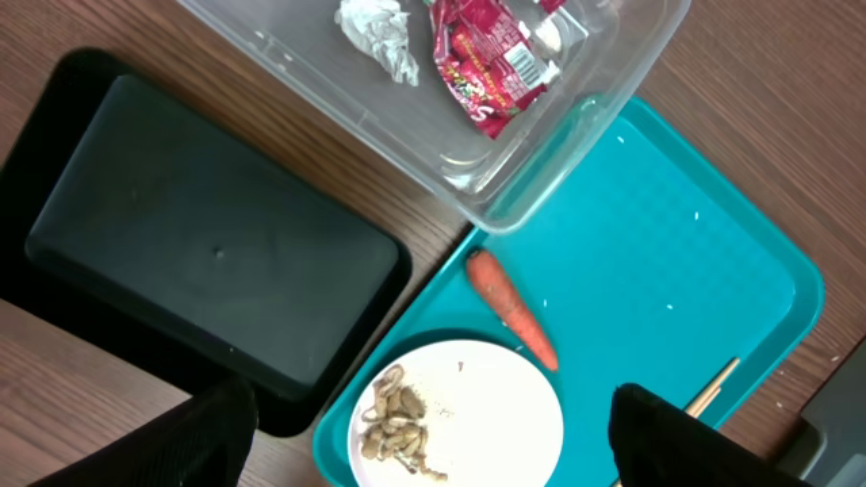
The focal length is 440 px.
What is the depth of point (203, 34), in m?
0.319
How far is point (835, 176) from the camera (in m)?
0.387
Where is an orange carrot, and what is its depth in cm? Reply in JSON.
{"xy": [489, 277], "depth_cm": 34.3}
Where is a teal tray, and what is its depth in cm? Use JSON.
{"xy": [669, 286], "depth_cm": 38.8}
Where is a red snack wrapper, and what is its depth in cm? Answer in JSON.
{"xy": [491, 69], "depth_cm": 31.5}
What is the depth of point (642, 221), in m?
0.374
